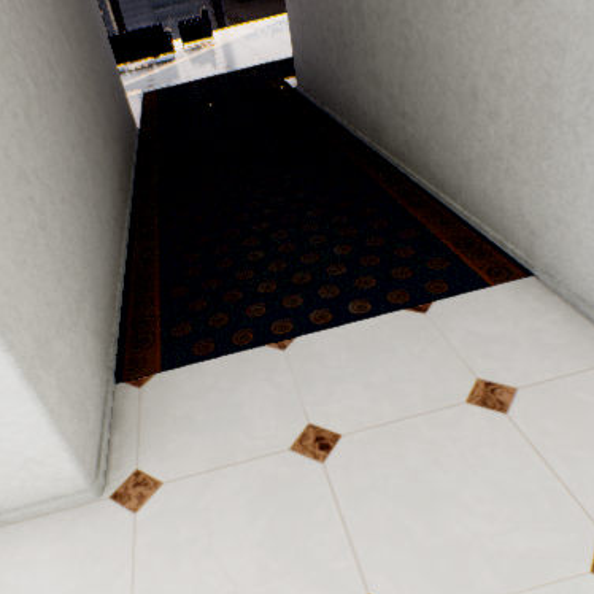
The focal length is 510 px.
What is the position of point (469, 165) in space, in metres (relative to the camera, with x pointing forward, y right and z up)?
(3.24, 1.03, 0.77)

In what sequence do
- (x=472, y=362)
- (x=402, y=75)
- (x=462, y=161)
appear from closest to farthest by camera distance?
(x=472, y=362) → (x=462, y=161) → (x=402, y=75)

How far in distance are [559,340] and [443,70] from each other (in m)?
1.85

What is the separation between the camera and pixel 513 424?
1.98 m

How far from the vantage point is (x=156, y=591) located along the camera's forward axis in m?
1.58

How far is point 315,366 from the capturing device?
2.44 m

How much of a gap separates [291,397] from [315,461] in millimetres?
384

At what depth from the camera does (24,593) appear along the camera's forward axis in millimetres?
1631

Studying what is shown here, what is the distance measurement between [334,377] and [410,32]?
2538 mm

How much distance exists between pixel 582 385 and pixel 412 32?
2.60 meters

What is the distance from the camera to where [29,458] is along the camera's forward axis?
1771 mm

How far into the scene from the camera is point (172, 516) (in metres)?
1.82

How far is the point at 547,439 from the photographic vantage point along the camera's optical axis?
6.24ft

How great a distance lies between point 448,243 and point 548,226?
2.21 feet

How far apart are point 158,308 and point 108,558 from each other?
1639 millimetres

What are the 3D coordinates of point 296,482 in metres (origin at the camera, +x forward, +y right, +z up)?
(1.88, -0.01, -0.71)

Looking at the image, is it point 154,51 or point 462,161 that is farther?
point 154,51

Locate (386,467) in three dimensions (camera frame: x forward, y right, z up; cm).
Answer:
(189, 33, -65)

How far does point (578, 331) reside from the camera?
238cm

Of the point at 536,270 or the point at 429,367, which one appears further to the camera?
the point at 536,270

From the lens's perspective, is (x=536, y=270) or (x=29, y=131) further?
(x=536, y=270)

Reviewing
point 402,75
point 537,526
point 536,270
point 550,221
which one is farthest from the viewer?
point 402,75

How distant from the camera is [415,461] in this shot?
6.21ft
